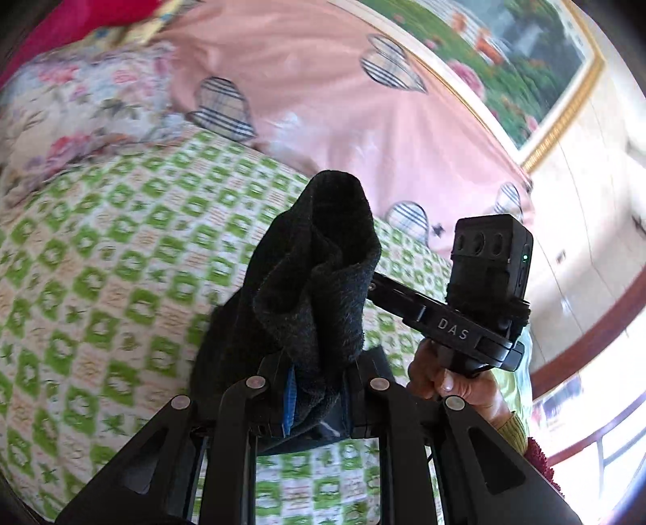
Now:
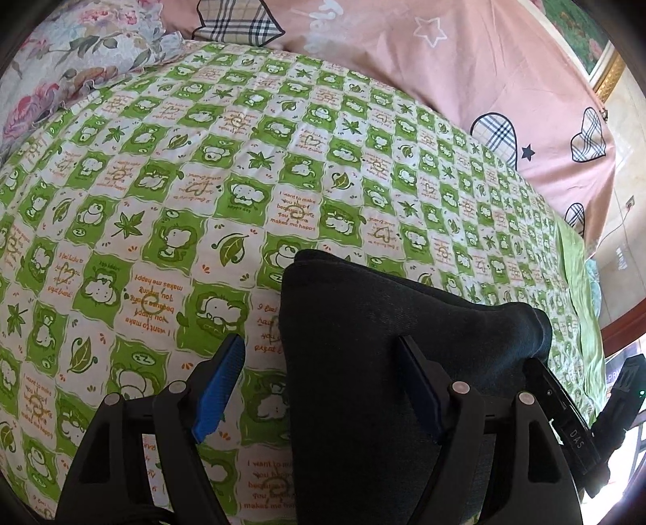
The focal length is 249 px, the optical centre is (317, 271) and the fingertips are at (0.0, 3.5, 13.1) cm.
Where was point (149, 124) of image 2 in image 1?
[162, 205]
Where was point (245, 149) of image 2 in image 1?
[221, 238]
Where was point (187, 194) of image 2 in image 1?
[189, 263]
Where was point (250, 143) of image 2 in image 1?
[223, 233]
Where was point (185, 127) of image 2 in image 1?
[185, 214]
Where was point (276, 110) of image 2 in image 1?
[240, 208]
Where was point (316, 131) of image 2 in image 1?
[264, 227]
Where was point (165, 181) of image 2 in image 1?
[177, 252]
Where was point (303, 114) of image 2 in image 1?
[257, 214]
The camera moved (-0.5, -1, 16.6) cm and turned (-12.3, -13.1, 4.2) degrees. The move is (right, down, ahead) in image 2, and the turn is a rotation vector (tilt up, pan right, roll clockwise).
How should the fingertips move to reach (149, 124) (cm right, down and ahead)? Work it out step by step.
Match in image 1: (162, 205)
Lens distortion: too large to triangulate
Depth by eye ≈ 17.4 cm
Right of the camera ≈ -16.8 cm
Down from the camera ≈ -14.8 cm
From the fingertips = (right, down, depth) - fingertips = (-16.8, -14.8, 17.4) - (0.0, 3.5, 13.1) = (-16.8, -18.3, 4.3) cm
Would the fingertips close on that exact spot? no
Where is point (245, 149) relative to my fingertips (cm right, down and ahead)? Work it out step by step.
Match in image 1: (221, 238)
Lens distortion: too large to triangulate
Depth by eye ≈ 20.0 cm
Right of the camera ≈ -6.6 cm
Down from the camera ≈ -11.1 cm
From the fingertips = (right, down, depth) - fingertips = (-6.6, -11.1, 20.0) - (0.0, 3.5, 13.1) = (-6.6, -14.6, 6.9) cm
Would the fingertips close on that exact spot? no
